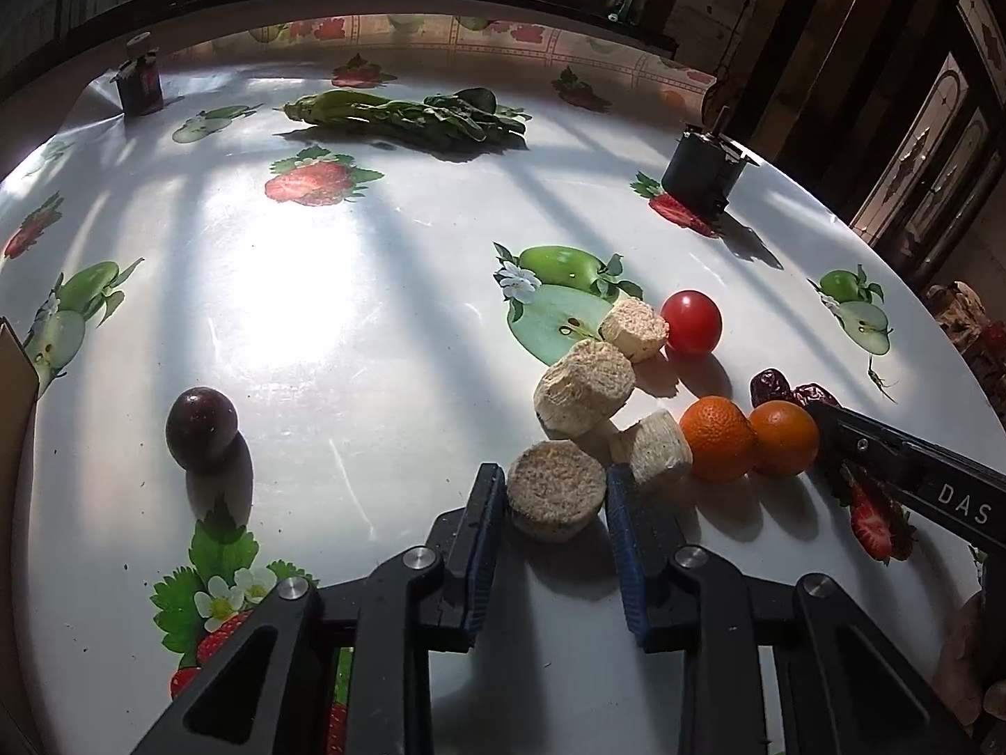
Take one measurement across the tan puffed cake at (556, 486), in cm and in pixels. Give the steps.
Real size: about 2.9 cm
Edge pixels: (556, 441), (556, 542)
Size in pixels = 542 - 441 = 101 px
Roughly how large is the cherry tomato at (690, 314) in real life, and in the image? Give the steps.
Real size: about 2.9 cm
Edge pixels: (686, 290), (699, 355)
Size in pixels = sqrt((699 - 686)^2 + (355 - 290)^2) = 66 px
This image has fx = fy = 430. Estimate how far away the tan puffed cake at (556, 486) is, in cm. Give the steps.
Distance = focal length * real size / size in pixels = 430 * 2.9 / 101 = 12.3 cm
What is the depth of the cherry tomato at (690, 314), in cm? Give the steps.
Distance = focal length * real size / size in pixels = 430 * 2.9 / 66 = 18.9 cm
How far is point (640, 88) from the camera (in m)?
0.486
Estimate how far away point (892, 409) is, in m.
0.229
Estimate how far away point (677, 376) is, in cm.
18.5
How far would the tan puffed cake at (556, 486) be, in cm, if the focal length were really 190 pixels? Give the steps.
Distance = focal length * real size / size in pixels = 190 * 2.9 / 101 = 5.5 cm
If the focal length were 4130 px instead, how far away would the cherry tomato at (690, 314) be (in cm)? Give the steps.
Distance = focal length * real size / size in pixels = 4130 * 2.9 / 66 = 181.5 cm
